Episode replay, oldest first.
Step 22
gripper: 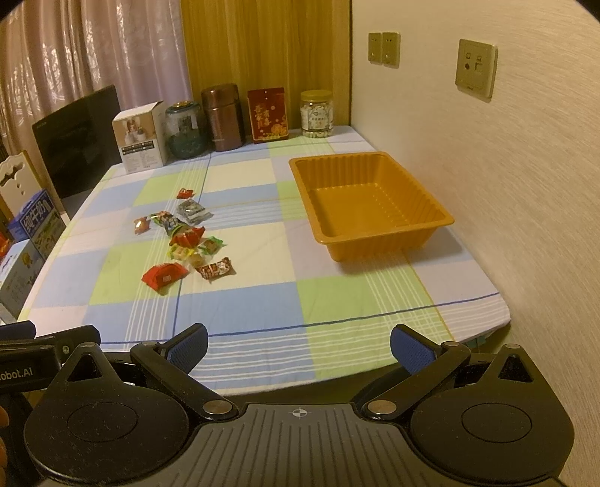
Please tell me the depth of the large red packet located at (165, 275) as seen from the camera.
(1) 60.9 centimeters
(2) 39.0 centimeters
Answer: 2
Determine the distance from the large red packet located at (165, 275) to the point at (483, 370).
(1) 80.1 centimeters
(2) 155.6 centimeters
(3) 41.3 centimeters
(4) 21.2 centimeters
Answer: 3
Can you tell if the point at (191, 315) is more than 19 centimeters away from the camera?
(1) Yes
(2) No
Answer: 1
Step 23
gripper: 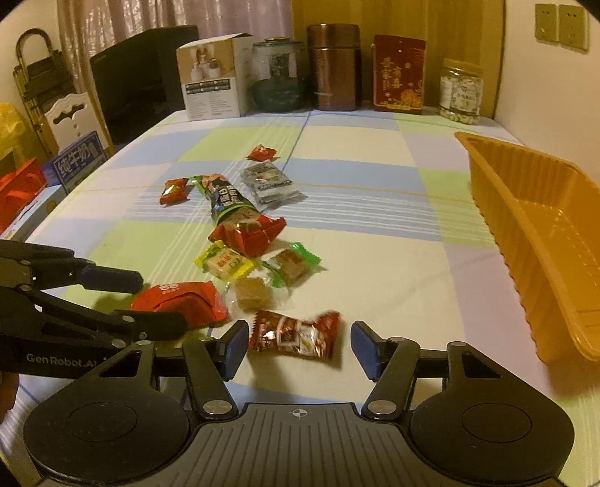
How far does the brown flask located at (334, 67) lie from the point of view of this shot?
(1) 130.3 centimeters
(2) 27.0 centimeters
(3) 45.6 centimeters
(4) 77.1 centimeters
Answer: 3
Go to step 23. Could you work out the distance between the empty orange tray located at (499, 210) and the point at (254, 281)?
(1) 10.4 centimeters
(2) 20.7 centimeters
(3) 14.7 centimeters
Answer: 2
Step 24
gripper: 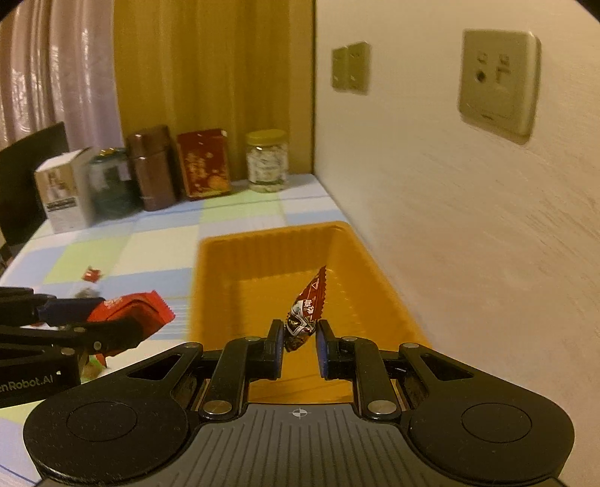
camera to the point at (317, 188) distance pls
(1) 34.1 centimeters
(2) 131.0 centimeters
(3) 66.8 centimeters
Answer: 3
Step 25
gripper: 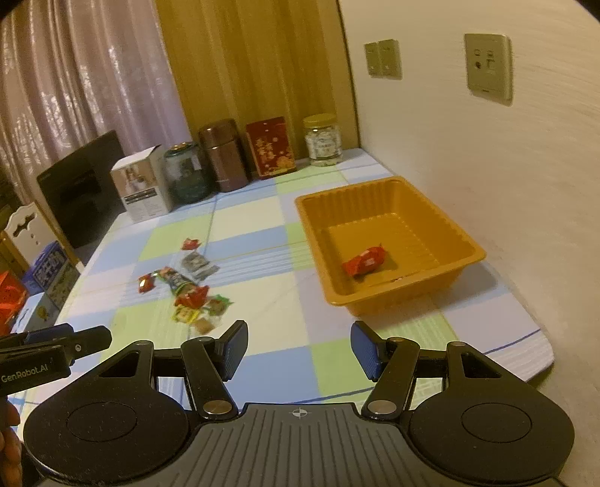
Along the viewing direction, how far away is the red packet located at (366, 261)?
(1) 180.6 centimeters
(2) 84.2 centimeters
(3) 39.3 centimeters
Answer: 3
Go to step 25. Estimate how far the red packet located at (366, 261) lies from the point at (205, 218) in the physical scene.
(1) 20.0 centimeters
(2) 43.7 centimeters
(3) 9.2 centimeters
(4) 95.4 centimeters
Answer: 2
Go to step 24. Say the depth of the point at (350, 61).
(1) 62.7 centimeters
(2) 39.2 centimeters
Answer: 2
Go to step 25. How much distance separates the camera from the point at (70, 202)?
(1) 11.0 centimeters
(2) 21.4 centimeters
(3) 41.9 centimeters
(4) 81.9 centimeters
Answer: 4
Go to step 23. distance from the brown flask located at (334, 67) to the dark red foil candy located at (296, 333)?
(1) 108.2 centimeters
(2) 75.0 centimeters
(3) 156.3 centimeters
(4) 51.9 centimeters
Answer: 4
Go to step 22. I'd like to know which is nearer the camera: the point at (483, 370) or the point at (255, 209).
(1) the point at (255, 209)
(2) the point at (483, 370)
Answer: 2
